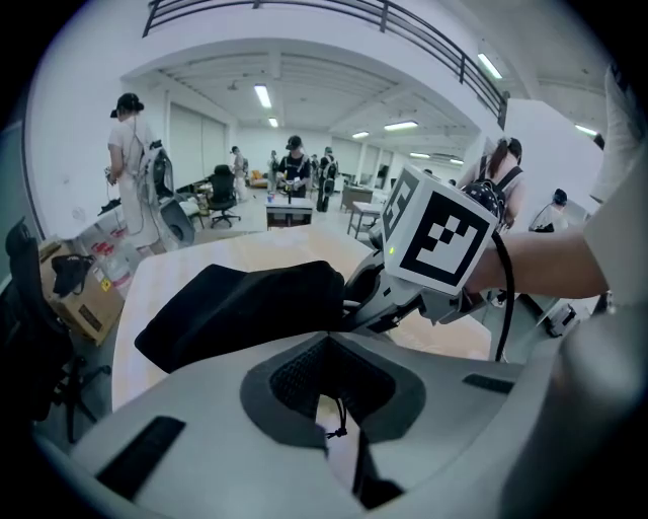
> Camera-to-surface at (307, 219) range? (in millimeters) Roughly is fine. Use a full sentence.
The distance from the camera to the surface at (307, 219) is 2085 mm.
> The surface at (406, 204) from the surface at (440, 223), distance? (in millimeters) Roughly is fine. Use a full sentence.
The surface at (440, 223) lies at a distance from the surface at (406, 204) of about 25 mm.
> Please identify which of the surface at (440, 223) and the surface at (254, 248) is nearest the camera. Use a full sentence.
Of the surface at (440, 223) and the surface at (254, 248), nearest the camera position is the surface at (440, 223).
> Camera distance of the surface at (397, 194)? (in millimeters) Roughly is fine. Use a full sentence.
The z-distance from the camera to the surface at (397, 194) is 117 mm.
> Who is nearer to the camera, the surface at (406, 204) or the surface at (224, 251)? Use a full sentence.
Between the surface at (406, 204) and the surface at (224, 251), the one more in the foreground is the surface at (406, 204).
